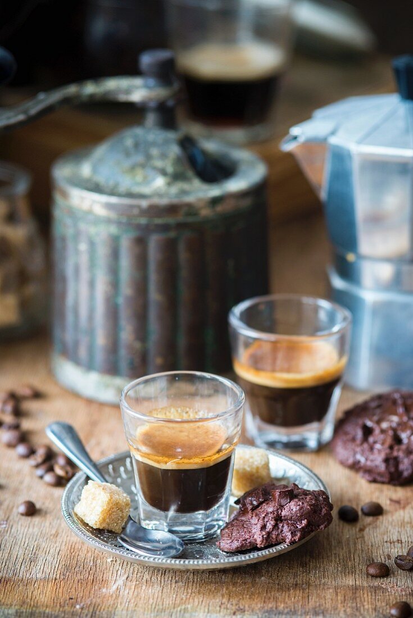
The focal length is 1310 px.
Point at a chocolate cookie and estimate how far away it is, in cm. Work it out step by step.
Pixel: (275, 517)
Edges: (221, 533), (330, 501)
Size in the image = sqrt((330 - 221)^2 + (533 - 501)^2) = 114 px
Actual size: about 5.1 cm
Distance from the camera = focal length * actual size / size in the image = 1310 * 5.1 / 114 = 58.6 cm
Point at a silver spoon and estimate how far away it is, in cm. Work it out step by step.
Pixel: (92, 472)
Edges: (50, 422), (166, 557)
Size in the image = sqrt((166 - 50)^2 + (557 - 422)^2) = 178 px
Actual size: about 8.0 cm
Distance from the camera = focal length * actual size / size in the image = 1310 * 8.0 / 178 = 58.9 cm
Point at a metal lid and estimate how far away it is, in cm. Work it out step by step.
Pixel: (148, 175)
Edges: (54, 177), (265, 173)
Size in the image = sqrt((265 - 54)^2 + (177 - 173)^2) = 211 px
Actual size: about 11.6 cm
Distance from the camera = focal length * actual size / size in the image = 1310 * 11.6 / 211 = 72.0 cm
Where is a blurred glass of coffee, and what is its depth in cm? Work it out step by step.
Pixel: (290, 367)
Edges: (286, 294), (294, 447)
Size in the image = sqrt((294 - 286)^2 + (447 - 294)^2) = 153 px
Actual size: about 8.1 cm
Distance from the camera = focal length * actual size / size in the image = 1310 * 8.1 / 153 = 69.4 cm
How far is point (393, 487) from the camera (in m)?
0.662
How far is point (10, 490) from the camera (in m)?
0.655
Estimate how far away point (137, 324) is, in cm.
71.9
